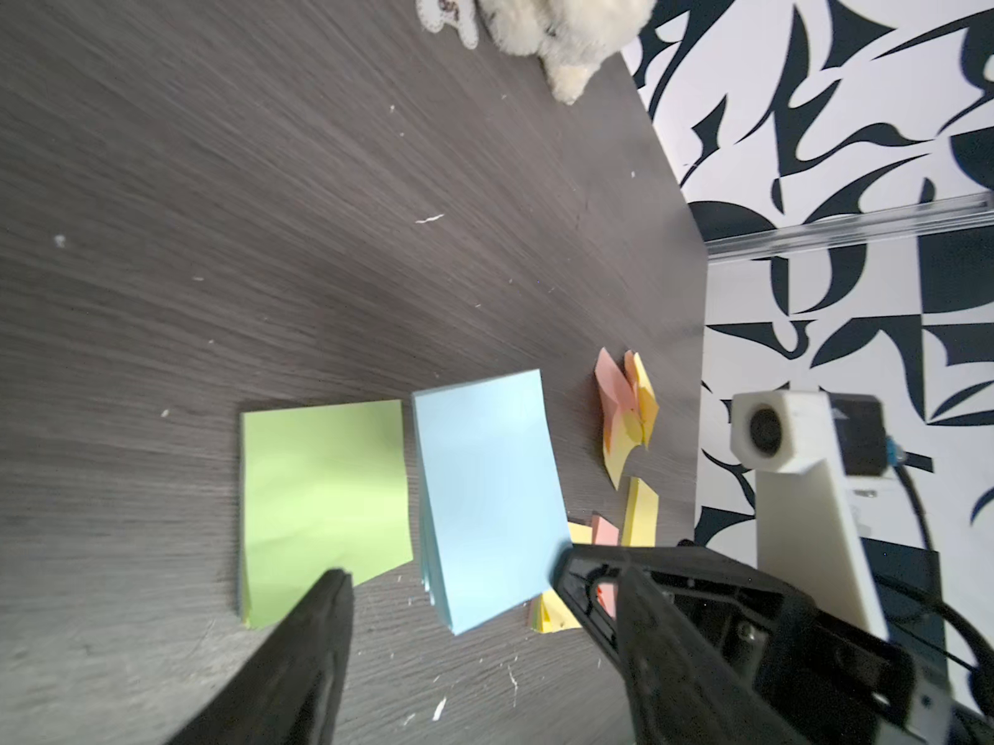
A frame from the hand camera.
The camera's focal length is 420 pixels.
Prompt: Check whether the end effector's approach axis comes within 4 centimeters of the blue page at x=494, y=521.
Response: yep

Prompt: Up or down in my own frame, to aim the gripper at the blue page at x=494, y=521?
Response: Shift down.

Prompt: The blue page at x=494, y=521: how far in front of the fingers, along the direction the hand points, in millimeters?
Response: Around 45 millimeters forward.

